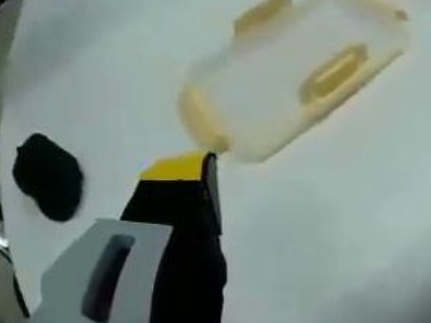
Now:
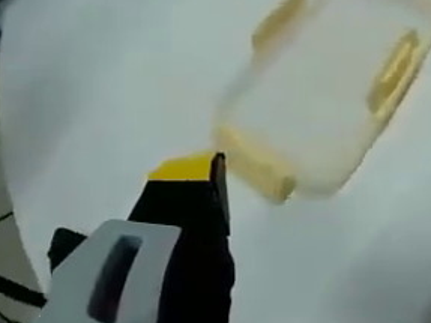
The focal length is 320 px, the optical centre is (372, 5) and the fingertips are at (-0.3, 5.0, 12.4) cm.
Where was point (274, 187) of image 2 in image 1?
[210, 141]
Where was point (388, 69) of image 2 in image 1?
[324, 72]
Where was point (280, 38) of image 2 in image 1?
[261, 28]
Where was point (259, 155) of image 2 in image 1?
[208, 115]
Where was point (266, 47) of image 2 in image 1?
[246, 33]
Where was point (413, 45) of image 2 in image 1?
[360, 57]
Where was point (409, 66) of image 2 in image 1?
[353, 75]
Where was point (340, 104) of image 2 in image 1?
[287, 93]
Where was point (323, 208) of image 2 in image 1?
[250, 172]
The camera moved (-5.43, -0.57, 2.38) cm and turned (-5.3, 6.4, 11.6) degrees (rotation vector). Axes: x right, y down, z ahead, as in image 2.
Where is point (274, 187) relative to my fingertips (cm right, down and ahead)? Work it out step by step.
Same point in image 1: (210, 141)
Lens distortion: too large to triangulate
Depth ≈ 15.6 cm
Right of the camera ≈ -5.7 cm
Down from the camera ≈ 10.4 cm
Offset = (right, down, depth) − fingertips = (-5.7, 10.4, 15.6) − (-0.3, 5.0, 12.4) = (-5.4, 5.4, 3.2) cm
If I closed now, would that point be between the fingertips? no
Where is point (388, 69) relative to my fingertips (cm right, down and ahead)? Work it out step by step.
Same point in image 1: (324, 72)
Lens distortion: small
Corrected for the turn = (324, 72) rotated by (5.3, -6.4, -11.6) degrees = (300, 55)
Disparity in x = 300 − 388 = -88 px
Pixels from centre = 300 − 372 = -72 px
Depth = (focal length × move right − pixels from centre × move ahead) / disparity = (320 × (-5.43) − (-72) × 2.38) / (-88) = (-1737.6 − (-171.36)) / (-88) = -1566.24 / (-88) = 17.8 cm
Right of the camera = (x − centre x) × depth / focal length = (388 − 372) × 17.8 / 320 = 0.9 cm
Down from the camera = (y − centre y) × depth / focal length = (69 − 5) × 17.8 / 320 = 3.6 cm
Offset = (right, down, depth) − fingertips = (0.9, 3.6, 17.8) − (-0.3, 5.0, 12.4) = (1.2, -1.4, 5.4) cm
If I closed now, would that point be between the fingertips? no
